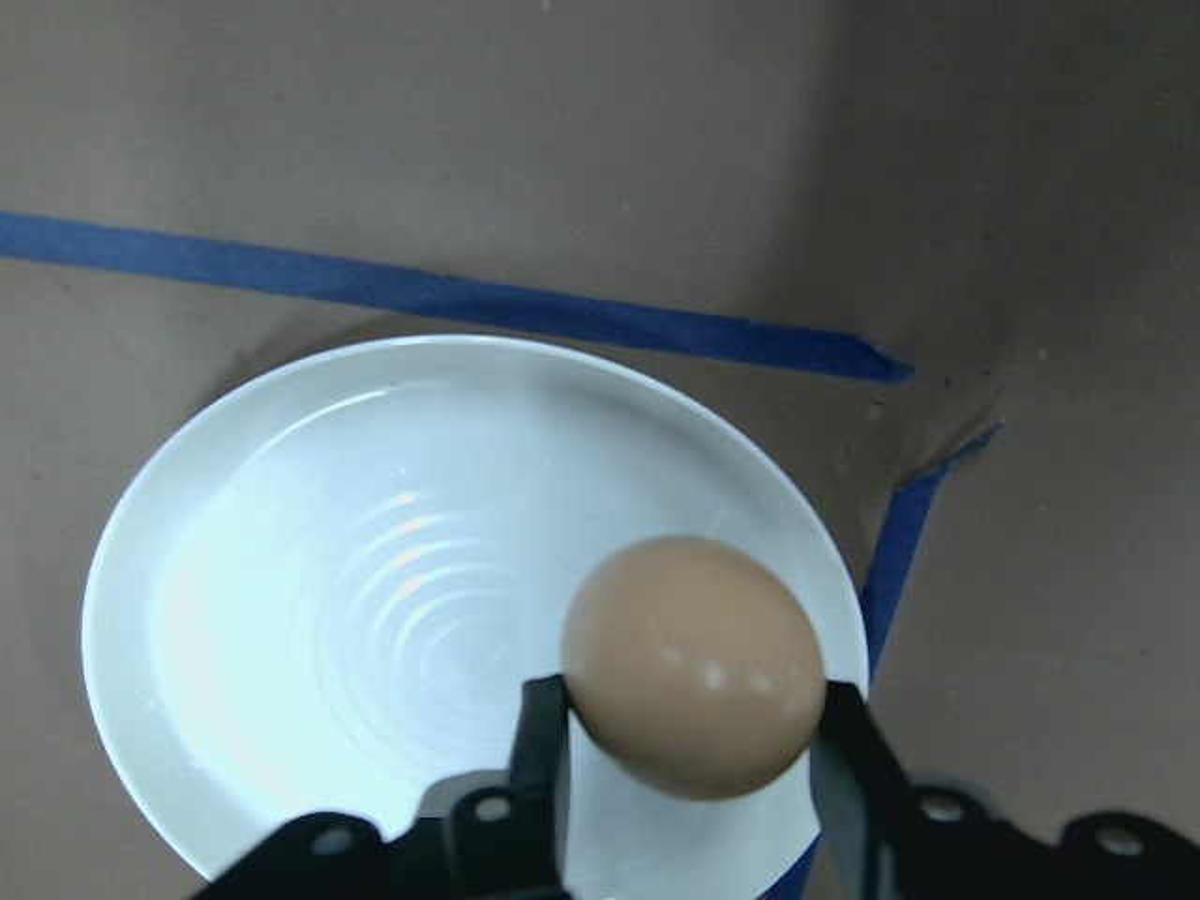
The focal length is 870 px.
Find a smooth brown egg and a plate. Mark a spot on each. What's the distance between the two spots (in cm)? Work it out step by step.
Smooth brown egg: at (694, 670), depth ≈ 12.8 cm
Plate: at (340, 570), depth ≈ 20.7 cm
Gap across the image ≈ 7.7 cm
Depth gap = 20.7 - 12.8 = 7.9 cm
Straight-line distance = √(gap across the image² + depth gap²) = √(7.7² + 7.9²) = 11.0 cm
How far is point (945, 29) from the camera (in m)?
0.166
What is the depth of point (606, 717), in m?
0.136
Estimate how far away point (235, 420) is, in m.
0.187
